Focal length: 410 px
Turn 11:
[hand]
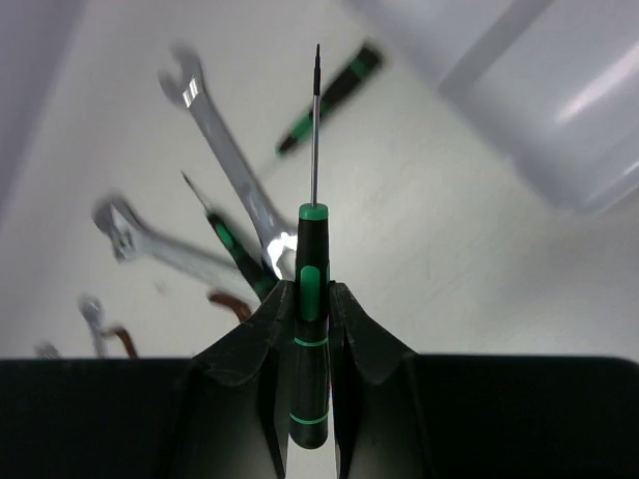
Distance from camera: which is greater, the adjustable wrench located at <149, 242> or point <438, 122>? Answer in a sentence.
That's the adjustable wrench located at <149, 242>.
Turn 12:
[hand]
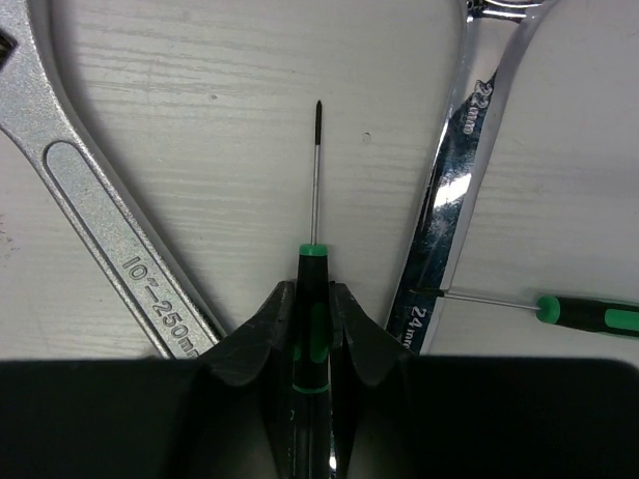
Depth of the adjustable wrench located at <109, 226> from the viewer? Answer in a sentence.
It's about 13.7 cm away.
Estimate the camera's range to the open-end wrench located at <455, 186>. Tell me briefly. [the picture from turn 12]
14.2 cm from the camera.
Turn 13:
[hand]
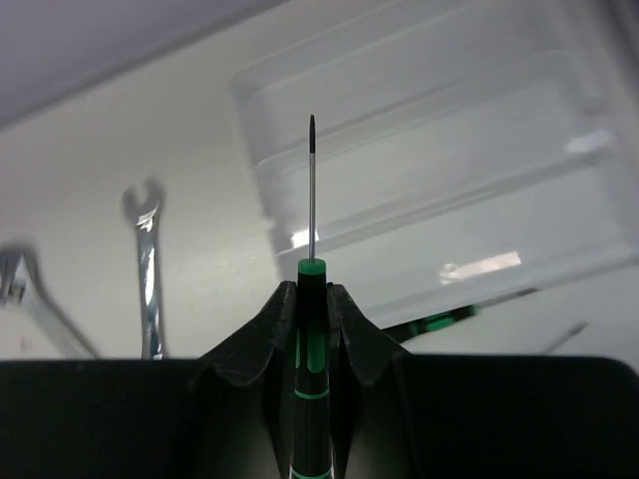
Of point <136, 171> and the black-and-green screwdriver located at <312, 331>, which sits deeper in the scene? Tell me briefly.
Point <136, 171>, I'd say.
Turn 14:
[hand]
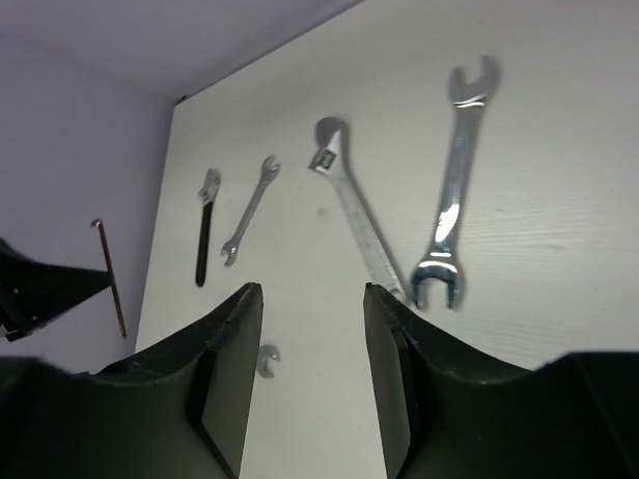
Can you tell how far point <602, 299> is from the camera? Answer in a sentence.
The camera is 26.6 cm from point <602, 299>.
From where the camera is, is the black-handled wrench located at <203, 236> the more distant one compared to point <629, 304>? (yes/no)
Yes.
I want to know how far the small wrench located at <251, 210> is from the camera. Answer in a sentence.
It's about 57.3 cm away.
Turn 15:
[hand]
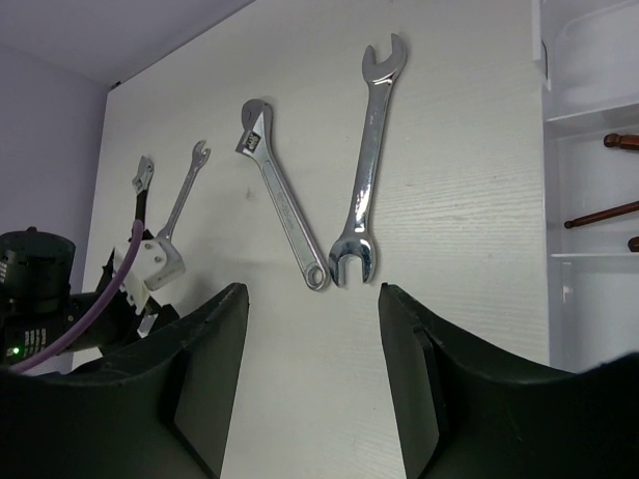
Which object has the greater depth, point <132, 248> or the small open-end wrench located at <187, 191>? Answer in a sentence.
The small open-end wrench located at <187, 191> is more distant.
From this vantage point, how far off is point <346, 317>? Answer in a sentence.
It's roughly 35.5 cm from the lens.
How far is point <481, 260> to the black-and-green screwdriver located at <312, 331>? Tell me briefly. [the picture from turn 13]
Straight line: 24.0 cm.
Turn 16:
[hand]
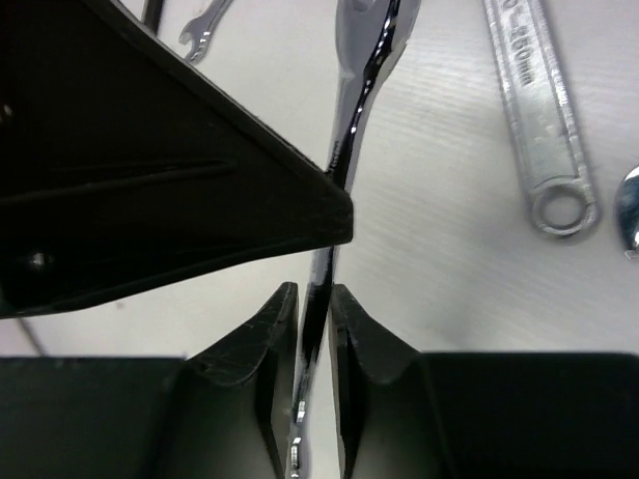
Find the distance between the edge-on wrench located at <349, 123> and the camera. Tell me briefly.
Maybe 11.0 cm.
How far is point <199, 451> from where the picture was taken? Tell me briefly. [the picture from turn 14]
Close to 7.5 cm.
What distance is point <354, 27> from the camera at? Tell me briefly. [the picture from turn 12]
Around 13.2 cm.
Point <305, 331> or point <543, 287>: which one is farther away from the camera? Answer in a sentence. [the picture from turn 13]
It's point <543, 287>.
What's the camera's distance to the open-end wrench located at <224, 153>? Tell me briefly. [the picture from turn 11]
Approximately 33.5 cm.
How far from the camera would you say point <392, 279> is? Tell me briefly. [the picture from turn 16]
21.9 cm from the camera.
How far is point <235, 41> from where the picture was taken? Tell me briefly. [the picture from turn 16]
30.5 cm.
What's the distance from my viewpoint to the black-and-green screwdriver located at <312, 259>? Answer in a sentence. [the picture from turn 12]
It's roughly 14.0 cm from the lens.
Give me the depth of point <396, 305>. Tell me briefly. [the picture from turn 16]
21.7 cm.
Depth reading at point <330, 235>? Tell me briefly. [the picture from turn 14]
Somewhere near 45.4 cm.
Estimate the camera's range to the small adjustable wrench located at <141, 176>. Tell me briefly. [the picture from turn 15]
Close to 63.6 cm.
